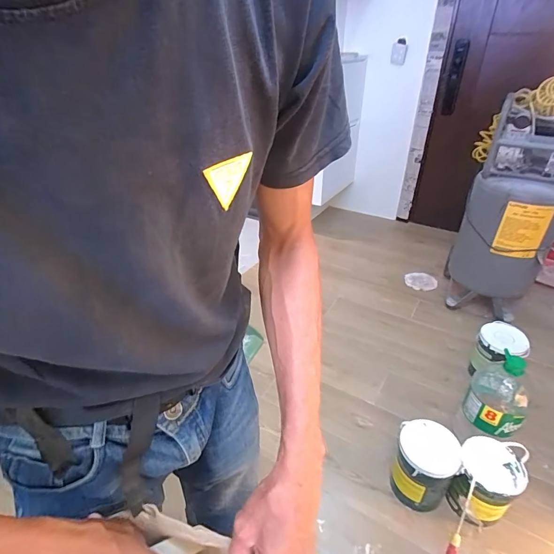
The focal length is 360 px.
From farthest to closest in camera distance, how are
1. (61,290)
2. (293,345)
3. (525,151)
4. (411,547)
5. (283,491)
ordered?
(525,151), (411,547), (293,345), (283,491), (61,290)

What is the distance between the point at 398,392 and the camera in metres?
1.569

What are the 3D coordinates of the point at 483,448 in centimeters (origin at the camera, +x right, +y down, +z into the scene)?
(68.8, 57.1, 120.3)

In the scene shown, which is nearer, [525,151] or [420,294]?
[525,151]

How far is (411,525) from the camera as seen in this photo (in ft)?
3.611

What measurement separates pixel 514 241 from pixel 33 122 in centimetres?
202.1

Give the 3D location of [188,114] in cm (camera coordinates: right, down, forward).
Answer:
(-4.6, -8.5, 19.0)

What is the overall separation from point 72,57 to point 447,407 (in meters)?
1.638

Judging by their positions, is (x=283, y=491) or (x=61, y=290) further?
(x=283, y=491)

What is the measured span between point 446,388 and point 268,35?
64.03 inches

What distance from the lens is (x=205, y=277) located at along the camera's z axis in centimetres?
29.9

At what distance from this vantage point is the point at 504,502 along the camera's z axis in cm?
102.8

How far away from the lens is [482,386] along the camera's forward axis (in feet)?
4.388

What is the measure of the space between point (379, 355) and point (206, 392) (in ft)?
5.100

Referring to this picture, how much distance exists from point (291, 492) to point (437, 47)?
8.674ft

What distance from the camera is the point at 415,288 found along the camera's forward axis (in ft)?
7.435

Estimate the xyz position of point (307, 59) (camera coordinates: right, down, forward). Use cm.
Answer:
(2.0, -14.5, 24.0)

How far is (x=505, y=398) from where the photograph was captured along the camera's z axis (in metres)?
1.246

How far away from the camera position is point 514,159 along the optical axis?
1.543 m

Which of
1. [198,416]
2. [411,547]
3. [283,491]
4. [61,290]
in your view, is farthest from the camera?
[411,547]

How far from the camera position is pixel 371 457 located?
1.299m

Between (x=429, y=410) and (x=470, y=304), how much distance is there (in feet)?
2.546

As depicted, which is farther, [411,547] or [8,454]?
[411,547]
